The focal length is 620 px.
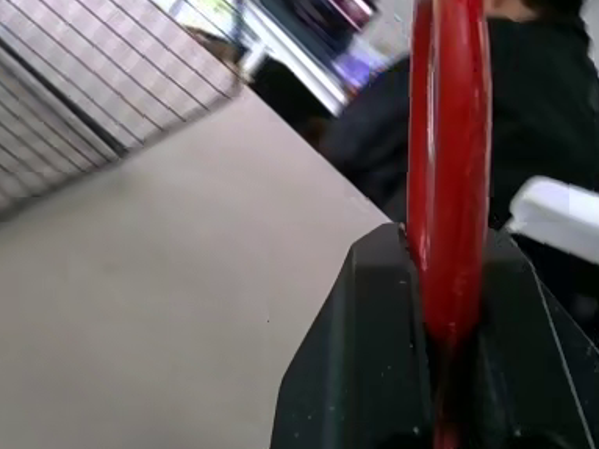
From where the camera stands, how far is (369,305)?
68mm

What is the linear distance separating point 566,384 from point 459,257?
0.017 metres

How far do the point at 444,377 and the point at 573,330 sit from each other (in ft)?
0.049

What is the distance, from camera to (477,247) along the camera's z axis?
65mm

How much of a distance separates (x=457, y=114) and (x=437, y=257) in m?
0.015

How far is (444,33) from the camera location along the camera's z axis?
0.064 metres

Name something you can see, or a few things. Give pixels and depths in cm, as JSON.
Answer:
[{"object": "opener", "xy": [448, 135], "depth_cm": 6.2}]

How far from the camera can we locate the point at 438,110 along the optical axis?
0.062m

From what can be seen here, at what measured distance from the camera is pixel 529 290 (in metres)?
0.068

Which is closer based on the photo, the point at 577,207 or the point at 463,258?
the point at 463,258

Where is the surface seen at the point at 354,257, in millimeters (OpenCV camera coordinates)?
(7, 4, 76)

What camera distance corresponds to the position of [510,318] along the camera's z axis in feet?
0.213

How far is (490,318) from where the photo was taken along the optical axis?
0.065m

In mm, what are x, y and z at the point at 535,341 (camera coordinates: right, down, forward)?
(25, 12, 62)

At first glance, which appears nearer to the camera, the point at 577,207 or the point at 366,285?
the point at 366,285

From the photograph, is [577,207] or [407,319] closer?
[407,319]

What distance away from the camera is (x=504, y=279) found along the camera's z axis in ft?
0.230
